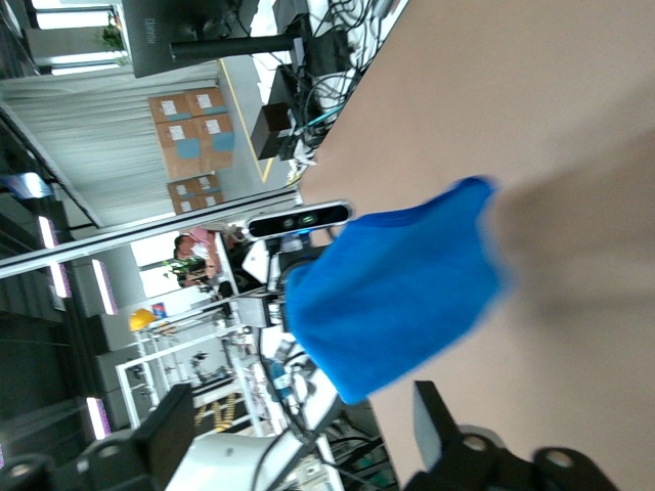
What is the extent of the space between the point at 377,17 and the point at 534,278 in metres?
0.520

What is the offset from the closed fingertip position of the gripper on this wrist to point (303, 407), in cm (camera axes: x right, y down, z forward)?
(-1.9, 11.8, 27.3)

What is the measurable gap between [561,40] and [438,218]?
0.297 meters

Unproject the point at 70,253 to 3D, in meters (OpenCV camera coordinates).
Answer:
(-0.729, 0.017, 1.101)

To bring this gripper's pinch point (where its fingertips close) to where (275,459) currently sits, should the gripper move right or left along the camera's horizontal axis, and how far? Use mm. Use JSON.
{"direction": "left", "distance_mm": 58}

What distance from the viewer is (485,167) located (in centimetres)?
56.7

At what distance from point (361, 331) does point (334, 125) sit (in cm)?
78.8

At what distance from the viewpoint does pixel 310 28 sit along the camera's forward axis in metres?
0.920

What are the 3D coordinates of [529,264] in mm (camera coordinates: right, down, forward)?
(274, 24, 542)

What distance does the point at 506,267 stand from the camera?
583mm

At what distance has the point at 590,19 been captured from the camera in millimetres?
392

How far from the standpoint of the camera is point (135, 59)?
1.009 meters

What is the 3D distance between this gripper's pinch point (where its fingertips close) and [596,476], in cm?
10.3

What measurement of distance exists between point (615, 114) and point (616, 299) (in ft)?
0.663

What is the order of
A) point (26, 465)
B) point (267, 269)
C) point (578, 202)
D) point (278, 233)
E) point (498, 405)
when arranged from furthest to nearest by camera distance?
point (498, 405) > point (578, 202) > point (267, 269) > point (278, 233) > point (26, 465)

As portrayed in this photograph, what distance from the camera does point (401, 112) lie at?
0.712 meters

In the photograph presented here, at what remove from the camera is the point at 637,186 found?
39.4 cm

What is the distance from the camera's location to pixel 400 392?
1.012 meters

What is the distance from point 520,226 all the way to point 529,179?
0.068 meters

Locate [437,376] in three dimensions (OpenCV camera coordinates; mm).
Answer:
(229, 278, 844)

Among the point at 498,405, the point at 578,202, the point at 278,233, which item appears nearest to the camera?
the point at 278,233

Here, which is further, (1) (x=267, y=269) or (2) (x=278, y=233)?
(1) (x=267, y=269)

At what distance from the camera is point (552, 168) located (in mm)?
472

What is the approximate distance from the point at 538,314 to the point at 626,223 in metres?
0.185

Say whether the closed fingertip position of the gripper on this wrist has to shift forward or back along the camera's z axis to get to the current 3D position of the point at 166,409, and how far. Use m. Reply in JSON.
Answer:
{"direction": "back", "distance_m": 0.035}

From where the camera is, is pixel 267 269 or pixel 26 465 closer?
pixel 26 465

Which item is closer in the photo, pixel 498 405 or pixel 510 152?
pixel 510 152
